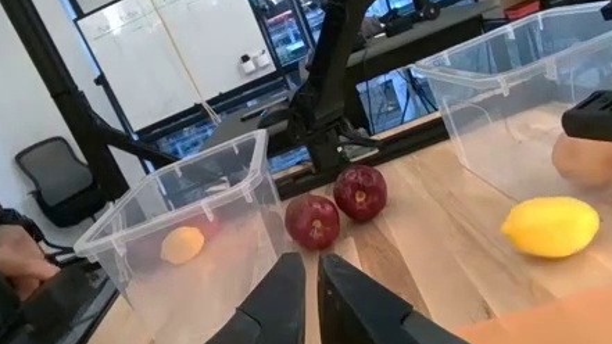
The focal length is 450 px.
> Give the depth of the spot at pixel 199,35 relative to the camera. Give it in inches. Answer in a sentence.
In this image, the depth of the spot at pixel 199,35 is roughly 128.7 in.
> Give the depth of the spot at pixel 95,158 relative to the camera. Give it in inches. Answer in a sentence.
In this image, the depth of the spot at pixel 95,158 is roughly 29.1 in.
> Give the depth of the spot at pixel 471,57 relative to the camera. Give it in inches. Answer in a sentence.
In this image, the depth of the spot at pixel 471,57 is roughly 24.5 in.
> Give the depth of the spot at pixel 258,45 relative to the camera. Give it in inches. Answer in a sentence.
In this image, the depth of the spot at pixel 258,45 is roughly 130.4 in.
> Give the depth of the spot at pixel 432,65 relative to the camera. Give it in inches. Answer in a sentence.
In this image, the depth of the spot at pixel 432,65 is roughly 23.7 in.
